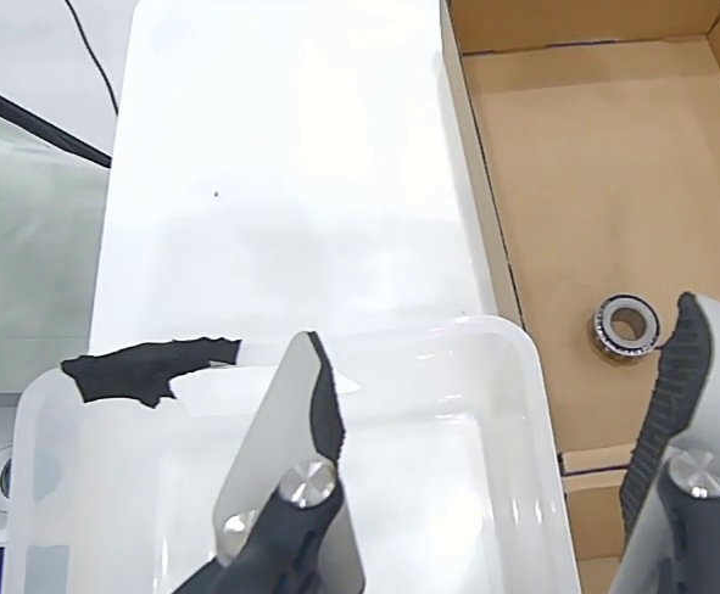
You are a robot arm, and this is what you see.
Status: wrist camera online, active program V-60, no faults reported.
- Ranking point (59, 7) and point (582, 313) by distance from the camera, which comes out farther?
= point (59, 7)
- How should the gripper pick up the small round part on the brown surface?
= Grip it gently by its outer sides.
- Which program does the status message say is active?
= The active program is V-60.
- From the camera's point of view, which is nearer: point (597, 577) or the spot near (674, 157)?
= point (597, 577)
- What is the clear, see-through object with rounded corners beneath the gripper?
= A plastic container
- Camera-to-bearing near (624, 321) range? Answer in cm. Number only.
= 31.2
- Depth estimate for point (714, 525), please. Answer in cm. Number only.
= 6.7
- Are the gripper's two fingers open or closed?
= Open
